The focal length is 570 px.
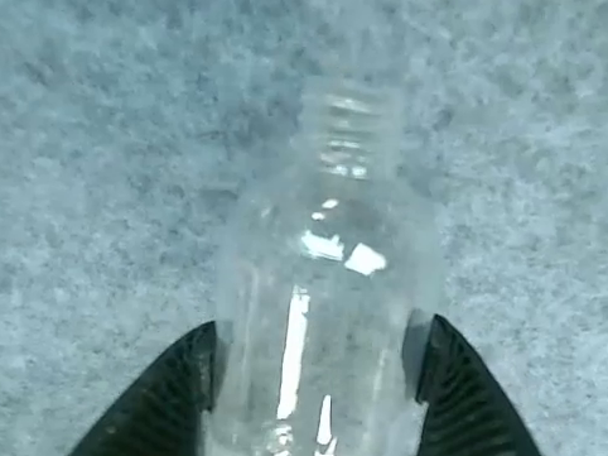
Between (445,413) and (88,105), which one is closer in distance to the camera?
(445,413)

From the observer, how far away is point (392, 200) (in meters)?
0.113

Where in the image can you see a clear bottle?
(323, 258)

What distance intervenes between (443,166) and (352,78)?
2.5 cm

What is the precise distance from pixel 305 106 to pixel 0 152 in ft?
0.216

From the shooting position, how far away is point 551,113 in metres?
0.108

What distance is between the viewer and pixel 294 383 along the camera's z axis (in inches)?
5.19

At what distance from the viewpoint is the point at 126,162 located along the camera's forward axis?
0.401 ft

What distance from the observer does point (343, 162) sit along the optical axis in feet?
0.364

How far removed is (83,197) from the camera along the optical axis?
127 millimetres

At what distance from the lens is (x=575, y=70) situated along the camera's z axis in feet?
0.342

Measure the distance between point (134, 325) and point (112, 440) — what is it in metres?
0.054

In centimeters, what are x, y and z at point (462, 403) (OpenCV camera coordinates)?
(2.7, 3.0, 9.6)

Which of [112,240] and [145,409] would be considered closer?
[145,409]

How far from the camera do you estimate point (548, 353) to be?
12.9cm

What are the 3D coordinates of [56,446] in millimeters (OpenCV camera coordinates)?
(-66, 59, 157)

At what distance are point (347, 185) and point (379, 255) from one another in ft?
0.055
